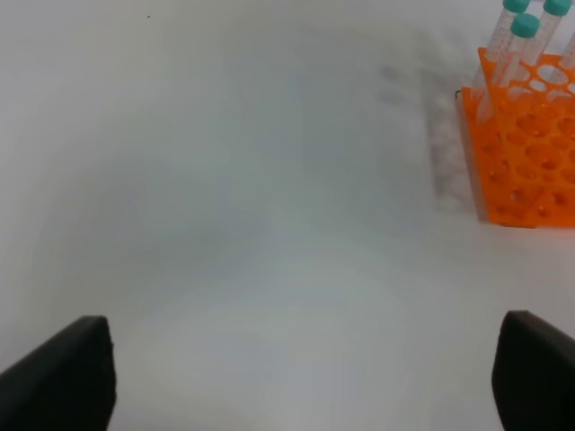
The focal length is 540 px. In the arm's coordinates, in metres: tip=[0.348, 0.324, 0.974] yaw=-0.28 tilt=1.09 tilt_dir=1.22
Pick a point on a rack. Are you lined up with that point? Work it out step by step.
Rack: pixel (526, 162)
Spot straight below the gripper: below the image
Error right in the image ~ 0.203 m
Error up in the image ~ 0.249 m
Image right, in the arm's axes = (cos(yaw), sin(yaw)) = (cos(-0.28), sin(-0.28)) = (0.961, -0.276)
Image up, in the arm's axes = (-sin(yaw), cos(yaw)) = (0.276, 0.961)
Move = error right * image right + error up * image up = 0.203 * (0.961, -0.276) + 0.249 * (0.276, 0.961) = (0.264, 0.183) m
New position = tip + move = (0.348, 0.324) + (0.264, 0.183) = (0.612, 0.507) m
Length of the move = sqrt(0.264**2 + 0.183**2) = 0.321 m
Lined up (within 0.02 m)? 0.321 >= 0.02, so no
